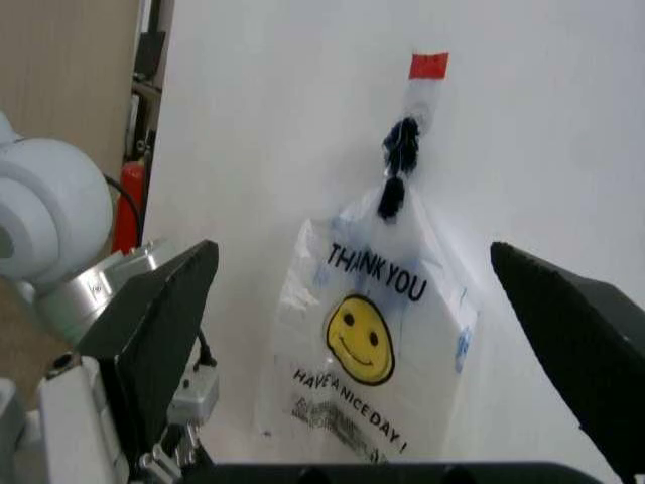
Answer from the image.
Prompt: Judging from the image, how far is the garbage bag at (368,333) from pixel (307,346)? (Unit: inches) Return JSON.
Response: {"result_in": 3.8}

Prompt: Judging from the image, how far is pixel (427,450) from pixel (507,350)? (Unit: inches) Return JSON.
Response: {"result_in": 4.9}

Prompt: Judging from the image, how far is pixel (178,112) from pixel (77,70)? (Unit: inches) Return JSON.
Response: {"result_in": 49.8}

Prompt: Judging from the image, how far is pixel (445,245) from pixel (270,154)? (Unit: inches) Return JSON.
Response: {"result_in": 14.1}

Prompt: Can you tell how far the garbage bag at (368,333) is from the camera? (Unit: inches) Return JSON.
Response: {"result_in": 17.6}

Prompt: does pixel (427,450) sit further than 36 inches away from the lens
Return JSON.
Response: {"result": false}

